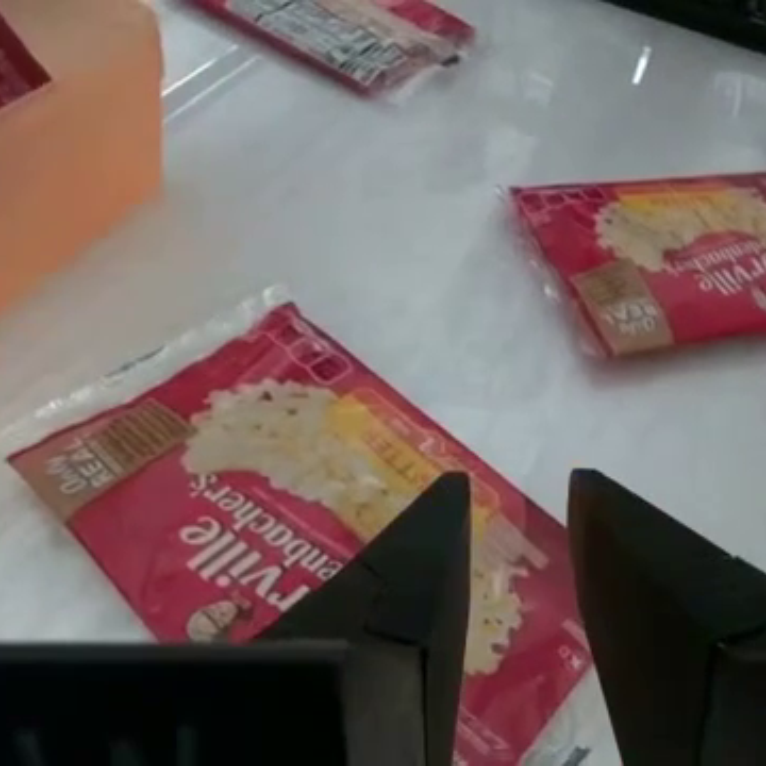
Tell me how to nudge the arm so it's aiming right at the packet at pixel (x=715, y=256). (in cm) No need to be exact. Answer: right 10 cm / up 1 cm
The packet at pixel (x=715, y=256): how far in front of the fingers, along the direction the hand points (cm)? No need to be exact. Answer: 21 cm
